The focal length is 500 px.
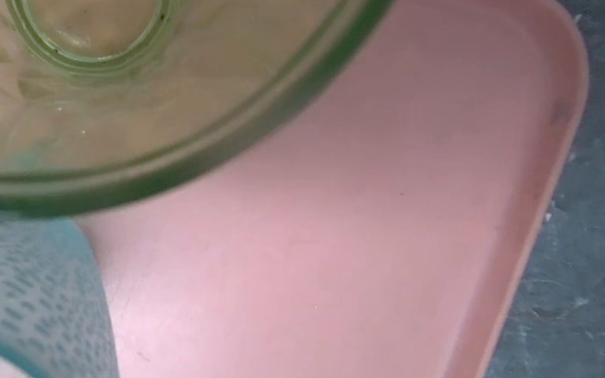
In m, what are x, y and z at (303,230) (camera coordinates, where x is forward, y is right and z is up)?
(0.207, -0.002, -0.015)

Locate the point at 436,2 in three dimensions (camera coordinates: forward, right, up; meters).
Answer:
(0.206, 0.045, 0.064)

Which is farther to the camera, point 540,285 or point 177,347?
point 540,285

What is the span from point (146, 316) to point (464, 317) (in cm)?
13.0

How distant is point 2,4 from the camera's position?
151mm

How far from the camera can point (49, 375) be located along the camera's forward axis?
72 millimetres

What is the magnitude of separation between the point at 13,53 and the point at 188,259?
9.8 centimetres

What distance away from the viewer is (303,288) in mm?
212

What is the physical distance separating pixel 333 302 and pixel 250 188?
0.057 meters

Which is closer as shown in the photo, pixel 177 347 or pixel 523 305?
pixel 177 347

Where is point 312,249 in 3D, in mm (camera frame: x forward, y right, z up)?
(210, 1, -22)

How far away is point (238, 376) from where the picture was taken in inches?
8.31

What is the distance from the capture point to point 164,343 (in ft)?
0.649

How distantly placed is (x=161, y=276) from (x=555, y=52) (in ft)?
0.538

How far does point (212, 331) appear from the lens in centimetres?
20.3

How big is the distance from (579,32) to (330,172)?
0.351ft

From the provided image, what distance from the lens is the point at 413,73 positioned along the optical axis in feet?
0.685

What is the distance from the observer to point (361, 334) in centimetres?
22.5

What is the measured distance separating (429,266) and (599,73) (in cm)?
9.5

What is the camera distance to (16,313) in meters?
0.079
